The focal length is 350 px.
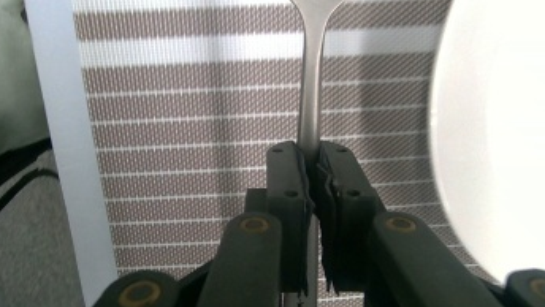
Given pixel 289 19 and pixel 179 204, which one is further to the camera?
pixel 179 204

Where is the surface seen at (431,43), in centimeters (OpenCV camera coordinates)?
(7.3, -5.1, 15.7)

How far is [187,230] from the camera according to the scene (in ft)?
0.59

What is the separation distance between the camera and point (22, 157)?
1.100 ft

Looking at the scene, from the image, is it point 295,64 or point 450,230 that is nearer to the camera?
point 295,64

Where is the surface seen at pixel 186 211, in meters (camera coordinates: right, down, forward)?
(-0.044, 0.029, 0.176)

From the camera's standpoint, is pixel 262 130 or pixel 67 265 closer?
pixel 262 130

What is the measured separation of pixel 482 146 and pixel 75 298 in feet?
3.59

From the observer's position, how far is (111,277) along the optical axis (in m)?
0.19

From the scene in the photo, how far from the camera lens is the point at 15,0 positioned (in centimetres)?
24.1

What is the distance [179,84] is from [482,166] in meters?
0.14

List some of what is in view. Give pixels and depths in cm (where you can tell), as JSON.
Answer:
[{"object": "plate", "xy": [526, 132], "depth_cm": 16.5}, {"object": "fork", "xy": [314, 78]}]

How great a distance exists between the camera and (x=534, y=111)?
0.534ft

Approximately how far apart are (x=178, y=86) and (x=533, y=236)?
0.589 ft

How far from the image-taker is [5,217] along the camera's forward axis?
0.87 metres

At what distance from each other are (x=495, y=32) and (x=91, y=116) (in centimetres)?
17.5

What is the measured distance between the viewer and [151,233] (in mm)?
179

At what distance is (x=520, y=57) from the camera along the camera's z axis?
154mm
